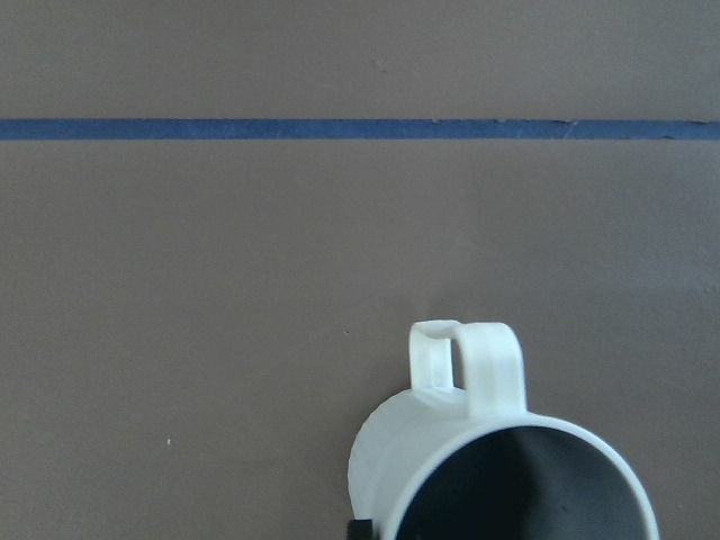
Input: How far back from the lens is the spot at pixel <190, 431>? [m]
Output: roughly 0.230 meters
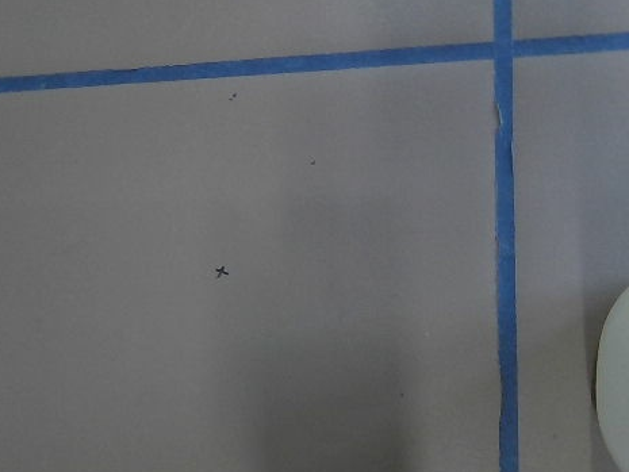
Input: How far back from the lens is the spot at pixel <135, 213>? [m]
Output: roughly 0.395 meters
